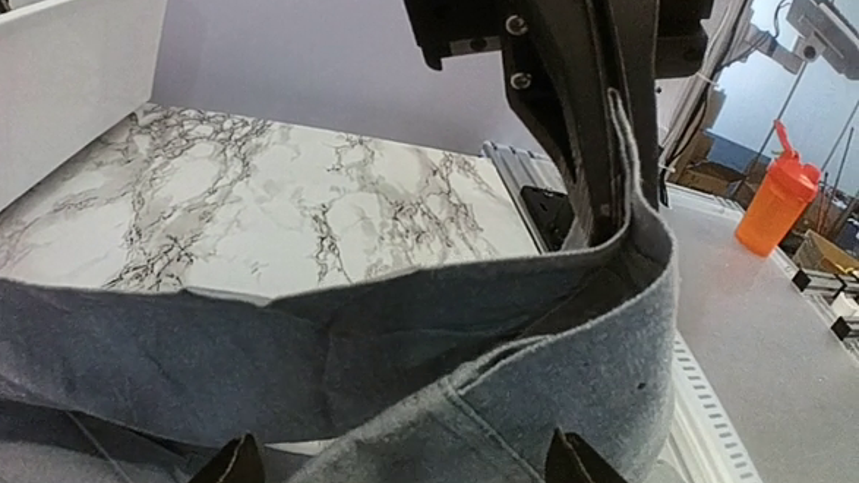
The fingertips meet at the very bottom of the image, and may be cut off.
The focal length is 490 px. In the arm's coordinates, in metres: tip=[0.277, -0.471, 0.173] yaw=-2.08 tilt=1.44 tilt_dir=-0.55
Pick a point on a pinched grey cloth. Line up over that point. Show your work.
Pinched grey cloth: pixel (89, 467)
Going straight down, the gripper lands: below the image
Offset right in the image ≈ -0.123 m
Offset up in the image ≈ 0.041 m
Image right, in the arm's axes = (cos(yaw), sin(yaw)) = (cos(-2.08), sin(-2.08)) = (-0.487, -0.873)
Image up, in the arm's axes = (-sin(yaw), cos(yaw)) = (0.873, -0.487)
Move = offset right · image right + offset up · image up = -0.123 · (-0.487, -0.873) + 0.041 · (0.873, -0.487) = (0.096, 0.087) m
Target = tip + move = (0.277, -0.471) + (0.096, 0.087) = (0.373, -0.384) m
Distance to move = √(0.096² + 0.087²) = 0.130 m
Lined up already (within 0.02 m)? 0.130 ≥ 0.02, so no
